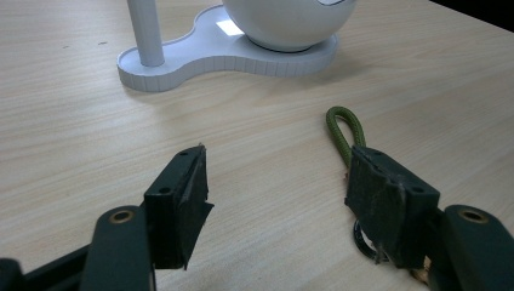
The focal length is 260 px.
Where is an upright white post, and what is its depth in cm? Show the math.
Location: (146, 30)
Opposite edges: (134, 34), (158, 31)
Apparent size = sqrt((158 - 134)^2 + (34 - 31)^2) = 24 px
Real size: about 1.9 cm
Depth = focal length * real size / apparent size = 260 * 1.9 / 24 = 20.6 cm
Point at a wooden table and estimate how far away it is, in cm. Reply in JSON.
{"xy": [73, 121], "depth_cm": 18.3}
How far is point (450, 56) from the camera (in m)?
0.347
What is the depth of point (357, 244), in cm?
14.2
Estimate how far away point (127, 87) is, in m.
0.217
